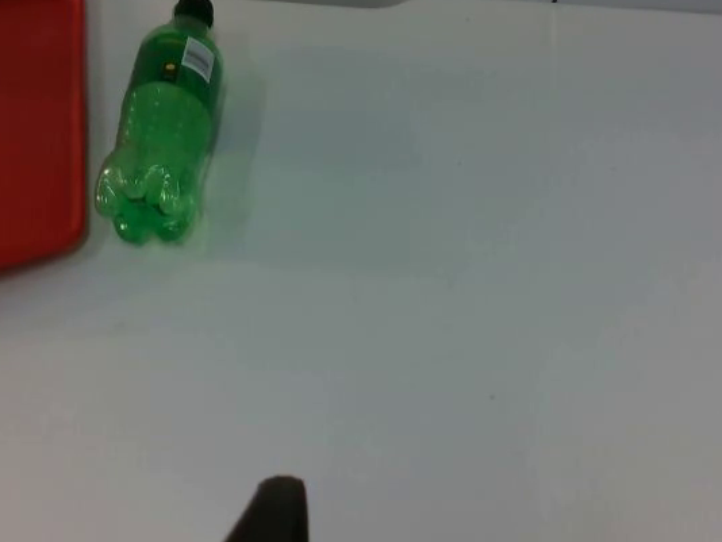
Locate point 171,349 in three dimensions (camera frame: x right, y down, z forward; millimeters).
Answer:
(-109, 45, 468)

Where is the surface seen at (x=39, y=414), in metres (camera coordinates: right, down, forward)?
(-0.172, 0.077, 0.439)

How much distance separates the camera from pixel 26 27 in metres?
0.69

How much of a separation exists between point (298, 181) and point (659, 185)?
0.793 ft

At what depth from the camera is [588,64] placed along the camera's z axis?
654 mm

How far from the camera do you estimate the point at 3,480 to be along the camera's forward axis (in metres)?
0.41

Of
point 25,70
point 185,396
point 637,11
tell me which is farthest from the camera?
point 637,11

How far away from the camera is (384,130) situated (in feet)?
1.97

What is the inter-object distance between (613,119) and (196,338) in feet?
1.12

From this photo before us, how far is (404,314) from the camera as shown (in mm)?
485

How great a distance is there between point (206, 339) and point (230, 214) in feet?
0.34

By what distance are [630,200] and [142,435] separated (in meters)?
0.34

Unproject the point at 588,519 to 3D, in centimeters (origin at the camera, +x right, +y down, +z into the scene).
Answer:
(11.1, 12.1, 40.0)

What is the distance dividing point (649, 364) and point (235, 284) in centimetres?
24.4

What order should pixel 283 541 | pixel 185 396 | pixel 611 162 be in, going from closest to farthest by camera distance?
pixel 283 541
pixel 185 396
pixel 611 162

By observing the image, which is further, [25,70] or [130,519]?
[25,70]

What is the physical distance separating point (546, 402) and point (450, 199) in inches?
6.47

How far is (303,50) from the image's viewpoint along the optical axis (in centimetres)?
66.8

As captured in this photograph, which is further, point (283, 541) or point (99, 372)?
point (99, 372)

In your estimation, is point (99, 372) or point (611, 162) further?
point (611, 162)

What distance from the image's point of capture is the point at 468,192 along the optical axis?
557mm

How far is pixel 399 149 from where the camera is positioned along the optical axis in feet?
1.92

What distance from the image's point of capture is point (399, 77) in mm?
643
